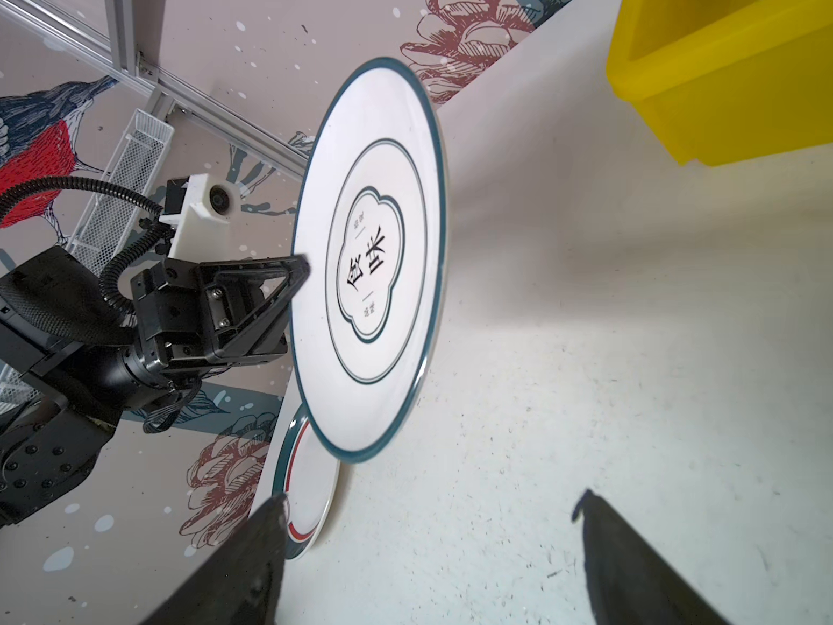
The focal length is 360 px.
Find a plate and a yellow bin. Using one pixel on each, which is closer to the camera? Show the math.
Plate: pixel (370, 230), depth ~ 19.0 cm
Yellow bin: pixel (746, 77), depth ~ 16.0 cm
Compare the depths: 16.0 < 19.0
Closer to the camera: yellow bin
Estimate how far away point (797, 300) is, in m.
0.176
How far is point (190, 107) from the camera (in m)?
0.681
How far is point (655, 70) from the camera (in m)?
0.166
